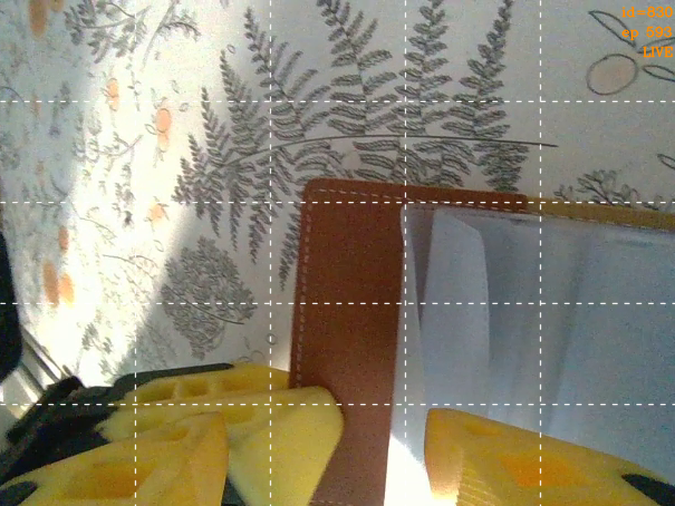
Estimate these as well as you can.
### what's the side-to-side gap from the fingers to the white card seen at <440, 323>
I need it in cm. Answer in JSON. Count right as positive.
{"right_cm": 2.7}

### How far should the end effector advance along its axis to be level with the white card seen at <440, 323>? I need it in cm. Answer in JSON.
{"result_cm": 1.8}

